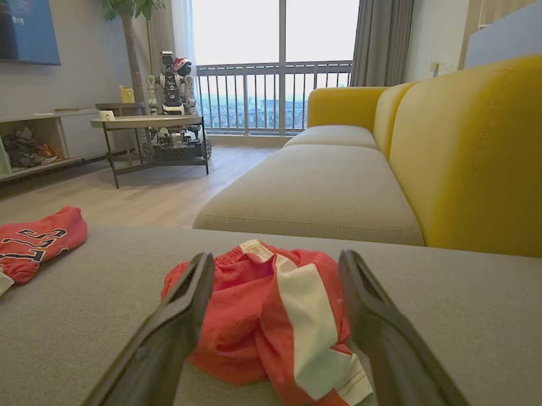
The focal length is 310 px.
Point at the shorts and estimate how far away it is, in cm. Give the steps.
Pixel: (245, 322)
Edge pixels: (276, 393), (311, 251)
Span in pixels = √((311 − 276)² + (393 − 251)²) = 146 px
Real span ≈ 12.0 cm
Depth = focal length × real span / span in pixels = 310 × 12.0 / 146 = 25.5 cm
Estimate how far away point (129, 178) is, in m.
2.541
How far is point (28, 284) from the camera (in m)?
0.405
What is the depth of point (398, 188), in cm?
94.9
